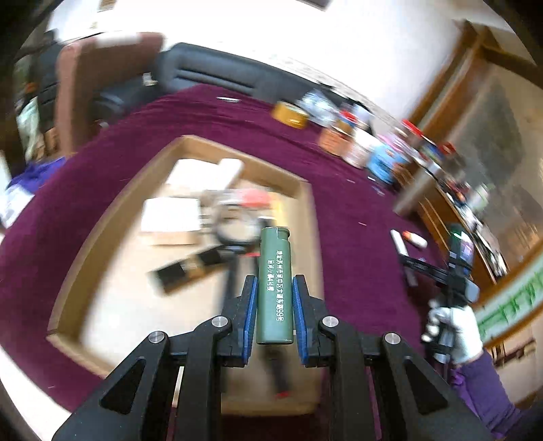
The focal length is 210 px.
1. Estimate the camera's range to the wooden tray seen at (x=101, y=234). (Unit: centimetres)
13.2 cm
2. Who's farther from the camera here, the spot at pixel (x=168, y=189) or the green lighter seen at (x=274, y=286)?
the spot at pixel (x=168, y=189)
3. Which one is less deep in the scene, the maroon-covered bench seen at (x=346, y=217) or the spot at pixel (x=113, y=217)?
the spot at pixel (x=113, y=217)
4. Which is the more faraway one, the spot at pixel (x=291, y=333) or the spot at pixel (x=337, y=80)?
the spot at pixel (x=337, y=80)
